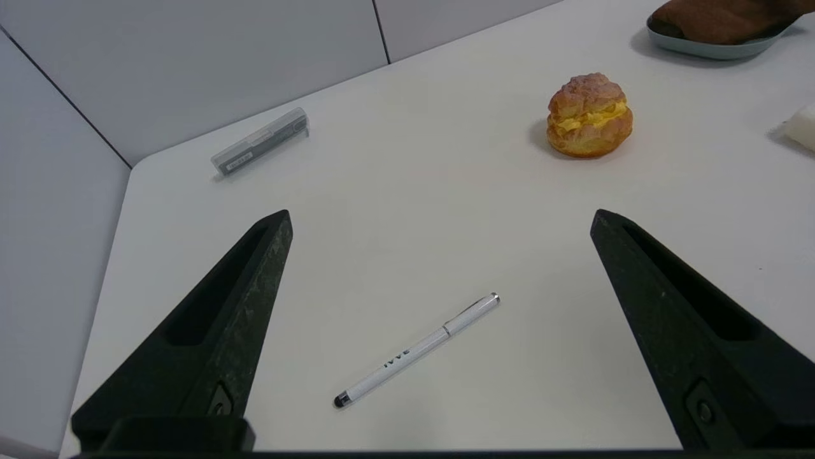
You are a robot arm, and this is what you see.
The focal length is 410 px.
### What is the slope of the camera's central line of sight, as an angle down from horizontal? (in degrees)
46

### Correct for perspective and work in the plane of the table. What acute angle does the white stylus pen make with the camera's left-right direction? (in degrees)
30

